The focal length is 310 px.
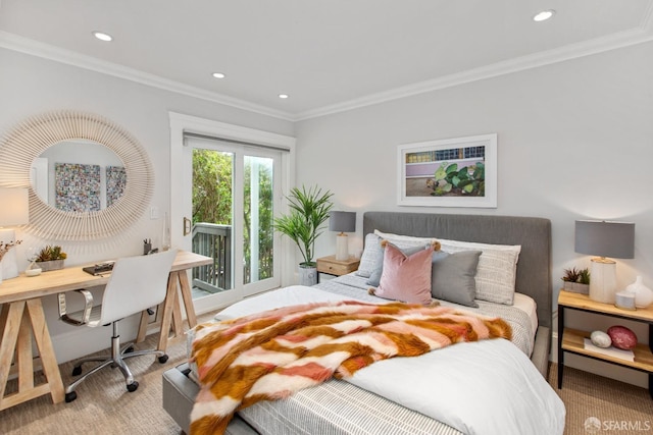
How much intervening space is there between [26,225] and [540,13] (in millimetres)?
3974

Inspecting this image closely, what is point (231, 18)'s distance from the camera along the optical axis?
6.82 feet

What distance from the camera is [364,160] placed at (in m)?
3.81

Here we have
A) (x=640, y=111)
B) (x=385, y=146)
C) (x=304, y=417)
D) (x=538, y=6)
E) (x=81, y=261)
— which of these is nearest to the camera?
(x=304, y=417)

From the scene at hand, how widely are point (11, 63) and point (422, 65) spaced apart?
3263mm

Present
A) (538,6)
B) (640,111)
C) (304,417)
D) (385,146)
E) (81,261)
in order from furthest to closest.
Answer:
(385,146) > (81,261) > (640,111) > (538,6) > (304,417)

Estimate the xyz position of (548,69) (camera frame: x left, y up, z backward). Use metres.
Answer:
(-1.84, 1.22, -2.60)

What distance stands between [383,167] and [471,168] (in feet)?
3.21

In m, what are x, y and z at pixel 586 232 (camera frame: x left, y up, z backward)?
(-1.82, -0.11, -2.20)

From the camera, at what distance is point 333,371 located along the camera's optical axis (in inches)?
52.3

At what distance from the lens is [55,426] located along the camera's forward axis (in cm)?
190

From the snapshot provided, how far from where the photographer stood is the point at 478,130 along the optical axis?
2.97 meters

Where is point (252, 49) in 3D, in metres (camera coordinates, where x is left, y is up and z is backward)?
(0.59, 1.34, -2.50)

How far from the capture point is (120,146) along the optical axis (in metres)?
2.87

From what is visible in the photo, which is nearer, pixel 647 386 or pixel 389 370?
pixel 389 370

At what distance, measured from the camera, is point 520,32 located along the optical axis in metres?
2.23

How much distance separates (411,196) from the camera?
340 cm

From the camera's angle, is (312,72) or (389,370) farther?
(312,72)

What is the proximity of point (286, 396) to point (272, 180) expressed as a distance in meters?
3.45

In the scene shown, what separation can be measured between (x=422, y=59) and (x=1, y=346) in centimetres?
365

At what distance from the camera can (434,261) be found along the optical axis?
2.56 m

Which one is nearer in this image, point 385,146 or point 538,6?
point 538,6

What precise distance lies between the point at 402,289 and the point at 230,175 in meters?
2.55
